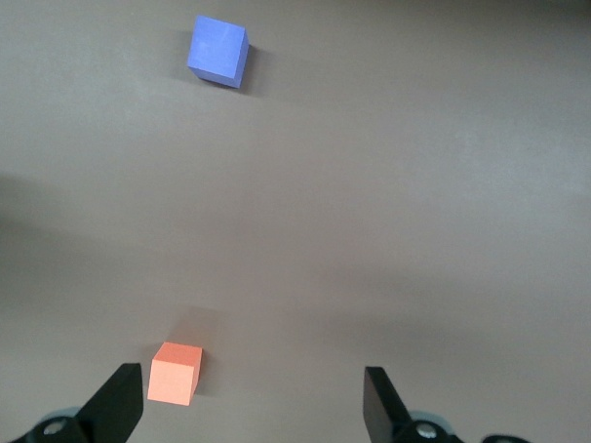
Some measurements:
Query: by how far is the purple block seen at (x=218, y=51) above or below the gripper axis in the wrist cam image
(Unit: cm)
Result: up: 24.8
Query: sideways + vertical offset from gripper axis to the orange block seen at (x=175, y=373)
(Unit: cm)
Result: left: 13.7, down: 17.8
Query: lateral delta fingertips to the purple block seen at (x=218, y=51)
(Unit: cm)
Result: left: 6.2
